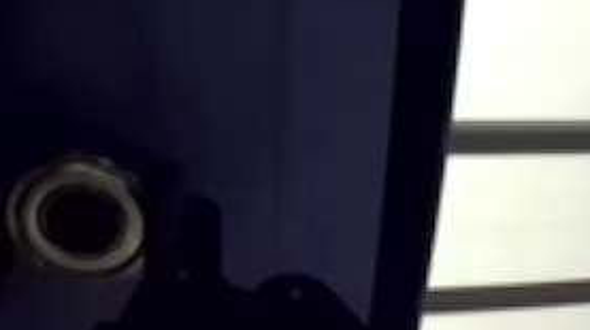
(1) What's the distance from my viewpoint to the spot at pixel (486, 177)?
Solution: The depth is 0.198 m.
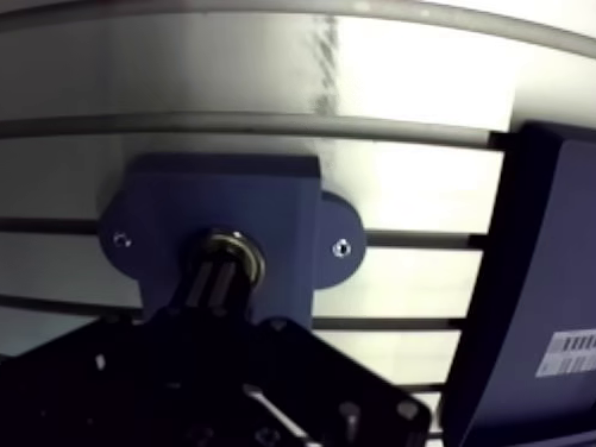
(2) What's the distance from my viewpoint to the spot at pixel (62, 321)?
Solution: The depth is 0.227 m.
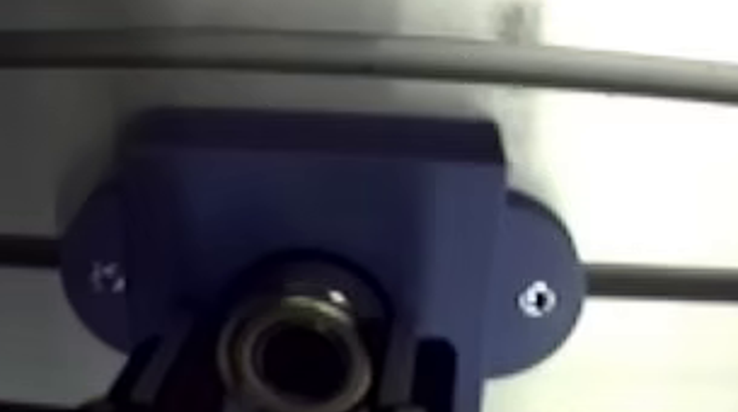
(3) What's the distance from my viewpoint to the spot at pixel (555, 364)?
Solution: The depth is 0.220 m.
